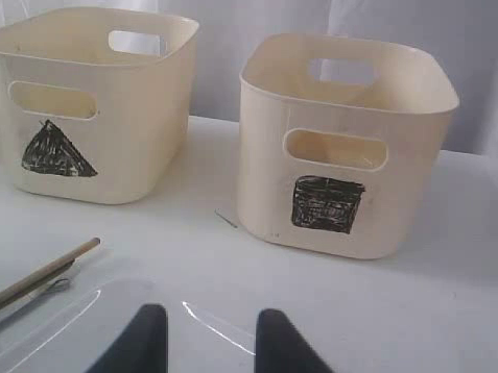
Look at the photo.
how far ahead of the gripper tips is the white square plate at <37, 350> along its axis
17.5 centimetres

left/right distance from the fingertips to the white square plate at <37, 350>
left 10.9 centimetres

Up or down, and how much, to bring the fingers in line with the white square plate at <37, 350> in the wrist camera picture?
down 12.8 centimetres

